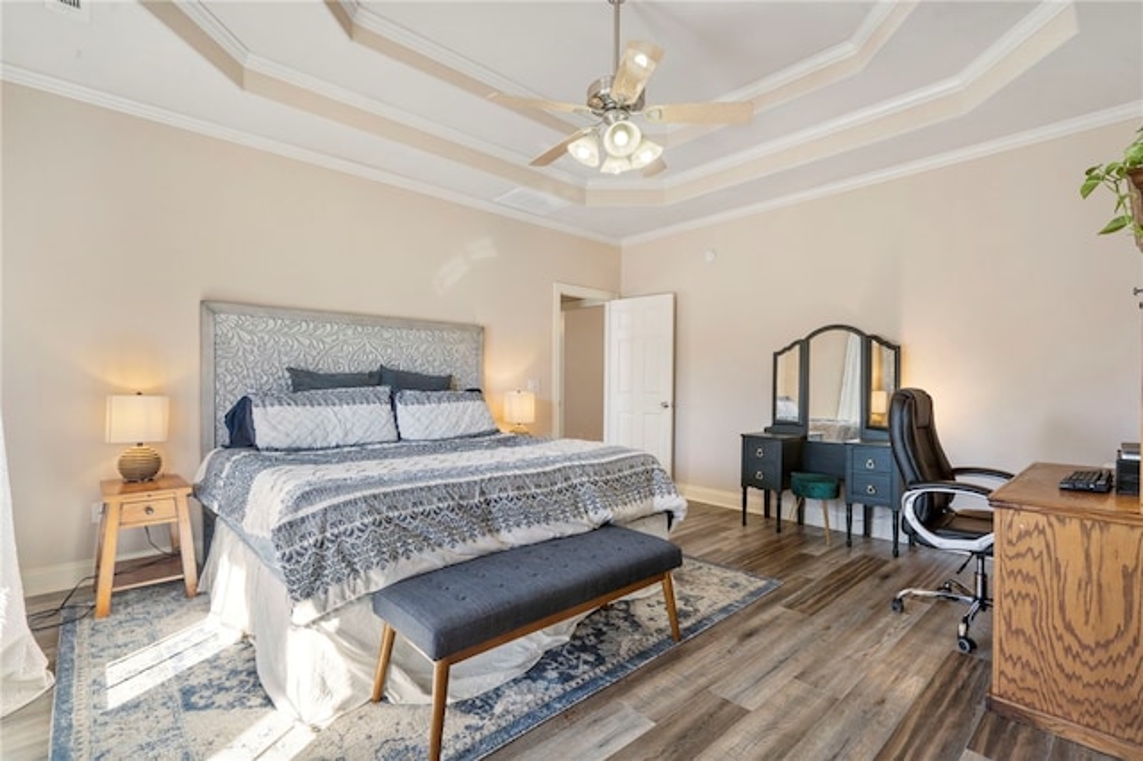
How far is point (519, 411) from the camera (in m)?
4.531
